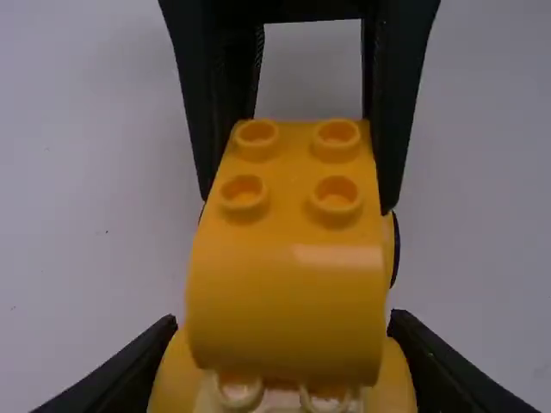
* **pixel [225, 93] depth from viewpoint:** 7.8 cm
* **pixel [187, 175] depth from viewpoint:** 15.4 cm
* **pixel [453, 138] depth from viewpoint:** 16.7 cm
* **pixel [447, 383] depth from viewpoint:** 5.9 cm
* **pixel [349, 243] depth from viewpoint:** 5.8 cm
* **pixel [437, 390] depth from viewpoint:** 5.6 cm
